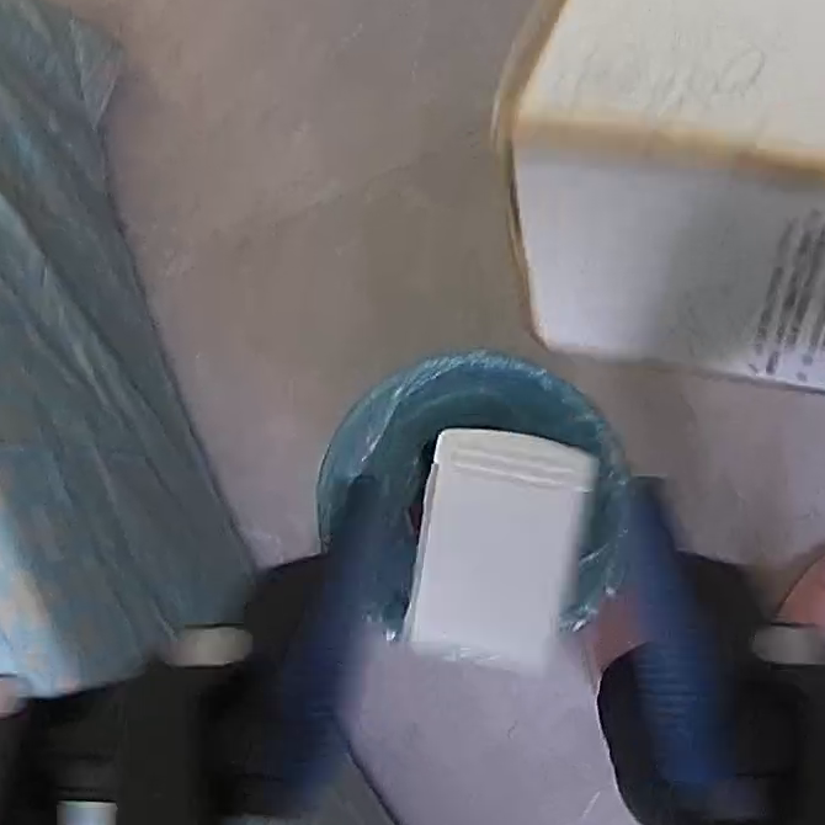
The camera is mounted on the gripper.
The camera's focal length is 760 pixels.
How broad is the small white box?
About 2.6 cm across.
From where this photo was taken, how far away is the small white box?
Close to 12.1 cm.
